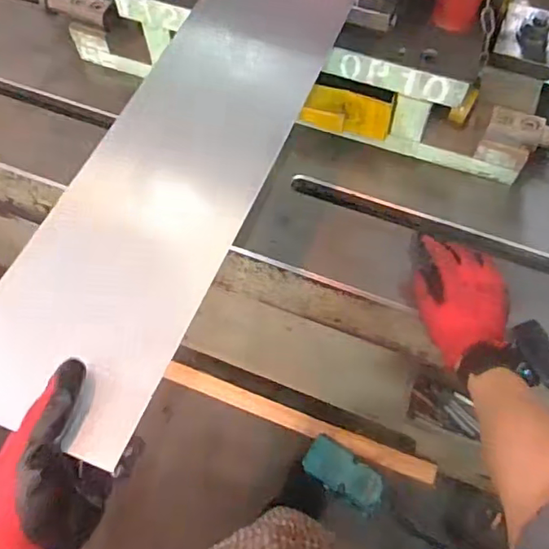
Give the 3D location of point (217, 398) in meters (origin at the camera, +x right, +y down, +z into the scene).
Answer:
(-0.142, 0.307, 1.369)

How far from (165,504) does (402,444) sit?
22.85 inches

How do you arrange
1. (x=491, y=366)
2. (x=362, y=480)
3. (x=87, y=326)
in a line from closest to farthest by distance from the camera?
(x=87, y=326) → (x=491, y=366) → (x=362, y=480)

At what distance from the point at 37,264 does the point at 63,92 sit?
1.576 ft

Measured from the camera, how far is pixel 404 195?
2.354 ft

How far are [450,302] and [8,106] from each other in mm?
671

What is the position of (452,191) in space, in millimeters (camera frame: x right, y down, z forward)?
(228, -106, 708)

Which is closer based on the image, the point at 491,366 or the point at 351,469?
the point at 491,366

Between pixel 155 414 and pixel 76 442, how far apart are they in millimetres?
1036

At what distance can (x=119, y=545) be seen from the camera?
1230 millimetres

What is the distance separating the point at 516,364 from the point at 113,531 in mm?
988

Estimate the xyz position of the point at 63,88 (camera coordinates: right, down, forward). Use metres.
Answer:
(-0.309, -0.273, 0.814)

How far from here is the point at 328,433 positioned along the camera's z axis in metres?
1.352

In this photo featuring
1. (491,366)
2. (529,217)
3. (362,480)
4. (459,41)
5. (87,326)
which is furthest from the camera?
(362,480)

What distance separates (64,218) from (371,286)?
1.185ft

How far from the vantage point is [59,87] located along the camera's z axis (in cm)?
81.3

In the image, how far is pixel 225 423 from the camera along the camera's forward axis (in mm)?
1369

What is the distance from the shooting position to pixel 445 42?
2.017ft

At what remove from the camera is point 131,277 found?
428 mm

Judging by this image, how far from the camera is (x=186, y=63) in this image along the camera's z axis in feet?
1.674

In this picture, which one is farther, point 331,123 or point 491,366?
point 331,123

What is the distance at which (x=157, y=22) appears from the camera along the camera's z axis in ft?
2.220

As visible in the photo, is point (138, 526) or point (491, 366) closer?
point (491, 366)
